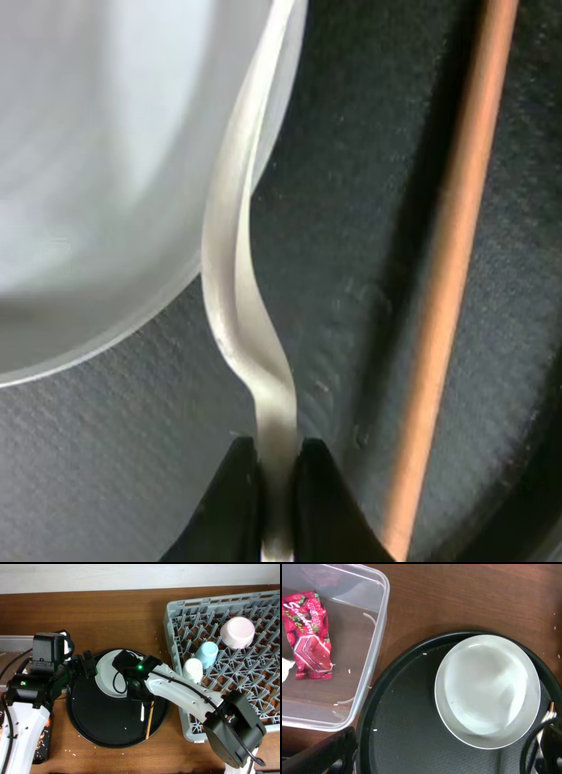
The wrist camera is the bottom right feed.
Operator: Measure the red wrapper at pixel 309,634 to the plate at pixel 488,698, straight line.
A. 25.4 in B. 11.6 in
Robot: B
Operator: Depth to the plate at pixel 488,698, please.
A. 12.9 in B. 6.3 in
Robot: A
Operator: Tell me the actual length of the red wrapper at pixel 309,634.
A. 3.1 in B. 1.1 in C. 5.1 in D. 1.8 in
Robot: C
